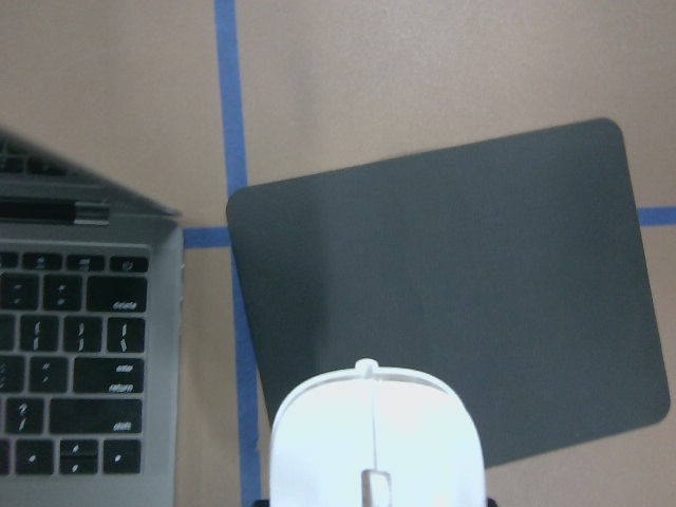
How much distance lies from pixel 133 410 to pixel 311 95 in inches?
6.82

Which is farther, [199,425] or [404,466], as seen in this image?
[199,425]

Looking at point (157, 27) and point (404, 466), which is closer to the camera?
point (404, 466)

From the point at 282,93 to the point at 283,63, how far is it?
0.01 meters

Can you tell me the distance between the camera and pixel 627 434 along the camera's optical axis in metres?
0.26

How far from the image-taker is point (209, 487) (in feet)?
0.79

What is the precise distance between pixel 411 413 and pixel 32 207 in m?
0.20

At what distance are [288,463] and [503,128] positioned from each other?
19.5 cm

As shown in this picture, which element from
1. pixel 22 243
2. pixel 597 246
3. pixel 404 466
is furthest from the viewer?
pixel 597 246

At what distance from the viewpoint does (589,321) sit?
0.26 meters

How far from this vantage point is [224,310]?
0.790 ft

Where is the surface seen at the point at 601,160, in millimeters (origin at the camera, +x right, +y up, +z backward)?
(139, 50, -258)

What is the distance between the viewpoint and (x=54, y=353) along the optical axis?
0.741 ft

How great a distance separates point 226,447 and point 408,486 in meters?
0.13

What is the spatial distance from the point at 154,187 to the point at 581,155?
0.714 ft

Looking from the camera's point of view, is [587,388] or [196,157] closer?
[196,157]

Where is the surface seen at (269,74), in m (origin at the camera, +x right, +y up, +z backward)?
(-0.033, 0.089, -0.241)

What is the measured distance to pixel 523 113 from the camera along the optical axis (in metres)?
0.25

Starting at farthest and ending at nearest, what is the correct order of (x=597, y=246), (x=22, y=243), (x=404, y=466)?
(x=597, y=246), (x=22, y=243), (x=404, y=466)

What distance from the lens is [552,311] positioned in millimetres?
257

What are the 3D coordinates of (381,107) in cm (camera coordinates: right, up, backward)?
(2.2, 7.5, -24.6)

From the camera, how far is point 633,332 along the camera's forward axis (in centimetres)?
26.1

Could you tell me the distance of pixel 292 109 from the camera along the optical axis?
242mm
